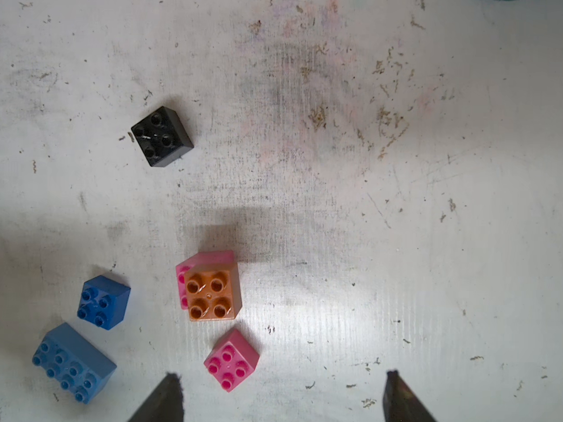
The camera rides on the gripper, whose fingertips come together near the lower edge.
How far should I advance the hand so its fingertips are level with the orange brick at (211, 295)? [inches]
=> 3.7
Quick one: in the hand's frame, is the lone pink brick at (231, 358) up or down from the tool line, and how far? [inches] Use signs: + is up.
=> -4.3
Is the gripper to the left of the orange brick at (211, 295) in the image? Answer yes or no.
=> No
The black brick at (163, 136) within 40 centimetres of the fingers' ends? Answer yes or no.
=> Yes
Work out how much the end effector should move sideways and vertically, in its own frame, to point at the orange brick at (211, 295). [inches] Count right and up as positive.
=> [-1.9, -1.6]
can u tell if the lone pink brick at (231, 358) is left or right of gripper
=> left
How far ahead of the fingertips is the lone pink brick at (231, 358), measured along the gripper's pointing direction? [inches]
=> 4.2
